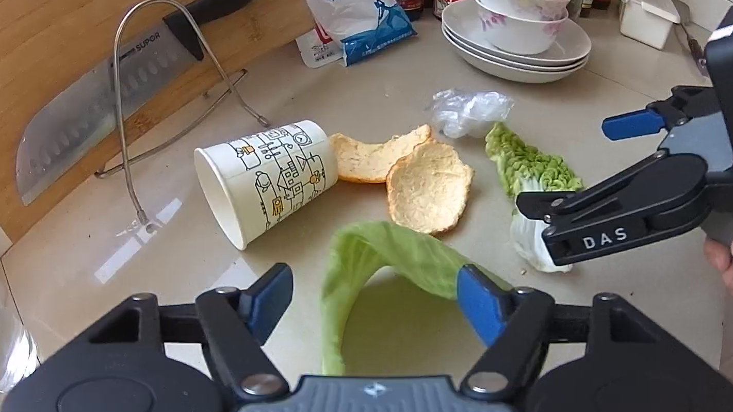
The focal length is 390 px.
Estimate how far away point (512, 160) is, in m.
0.28
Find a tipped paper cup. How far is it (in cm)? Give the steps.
Location: (266, 179)
Endpoints: (257, 133), (282, 219)
Span in pixels = sqrt((282 - 257)**2 + (219 - 133)**2) = 90 px
Real span ~ 5.9 cm
Distance from the camera = focal length * real span / span in pixels = 390 * 5.9 / 90 = 25.6 cm
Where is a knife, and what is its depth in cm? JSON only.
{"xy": [127, 76], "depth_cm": 24.1}
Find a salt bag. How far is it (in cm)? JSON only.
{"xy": [349, 15], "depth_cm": 41.3}
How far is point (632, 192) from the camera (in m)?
0.15
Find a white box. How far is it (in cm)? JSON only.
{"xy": [642, 15], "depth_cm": 48.0}
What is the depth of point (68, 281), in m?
0.23
